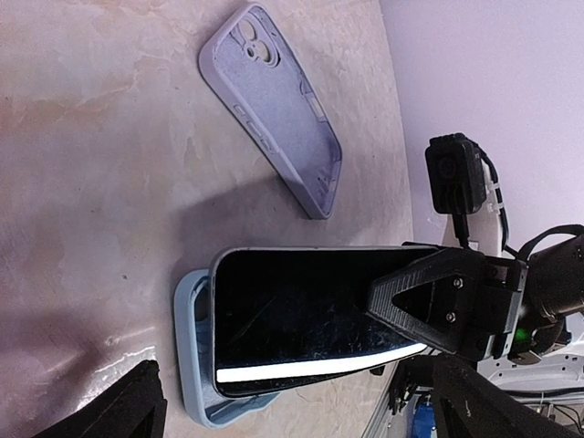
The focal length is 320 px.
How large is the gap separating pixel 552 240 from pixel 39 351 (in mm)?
778

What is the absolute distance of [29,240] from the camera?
0.254 ft

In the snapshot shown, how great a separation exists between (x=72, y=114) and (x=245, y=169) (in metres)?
0.10

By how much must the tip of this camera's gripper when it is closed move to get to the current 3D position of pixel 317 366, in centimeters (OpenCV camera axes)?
(1.0, 2.0, 5.1)

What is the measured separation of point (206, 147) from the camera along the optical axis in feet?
0.49

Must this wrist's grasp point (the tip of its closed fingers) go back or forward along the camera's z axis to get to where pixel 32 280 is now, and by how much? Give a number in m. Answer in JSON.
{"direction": "back", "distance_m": 0.017}

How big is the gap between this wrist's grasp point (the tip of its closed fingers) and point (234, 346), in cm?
4.2

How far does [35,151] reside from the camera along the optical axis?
7.9 cm

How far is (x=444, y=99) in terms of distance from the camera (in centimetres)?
60.1

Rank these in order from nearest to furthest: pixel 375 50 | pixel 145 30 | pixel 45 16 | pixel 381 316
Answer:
pixel 45 16
pixel 145 30
pixel 381 316
pixel 375 50

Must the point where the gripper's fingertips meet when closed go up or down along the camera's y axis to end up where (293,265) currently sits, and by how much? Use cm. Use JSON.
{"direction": "up", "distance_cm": 3.1}

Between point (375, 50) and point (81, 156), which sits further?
point (375, 50)

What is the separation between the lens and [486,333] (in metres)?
0.16

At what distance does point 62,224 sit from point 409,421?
2.717 feet

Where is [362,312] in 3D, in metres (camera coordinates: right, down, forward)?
(0.035, 0.047, 0.157)

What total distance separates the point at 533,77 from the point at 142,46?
0.71 metres

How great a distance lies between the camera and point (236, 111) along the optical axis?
0.16 meters

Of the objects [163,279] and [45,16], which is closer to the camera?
[45,16]

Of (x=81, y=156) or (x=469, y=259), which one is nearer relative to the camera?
(x=81, y=156)

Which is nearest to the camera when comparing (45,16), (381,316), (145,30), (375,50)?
(45,16)

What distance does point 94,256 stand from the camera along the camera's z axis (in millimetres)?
98

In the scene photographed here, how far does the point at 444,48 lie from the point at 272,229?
0.63m

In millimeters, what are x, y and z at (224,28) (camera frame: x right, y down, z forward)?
(-36, -101, 148)

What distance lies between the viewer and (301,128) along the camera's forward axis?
0.734ft

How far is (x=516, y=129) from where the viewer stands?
1.759 ft

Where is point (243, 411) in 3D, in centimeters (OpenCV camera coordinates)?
(-2.5, 9.7, 14.2)

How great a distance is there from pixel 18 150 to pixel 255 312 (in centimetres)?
10.9
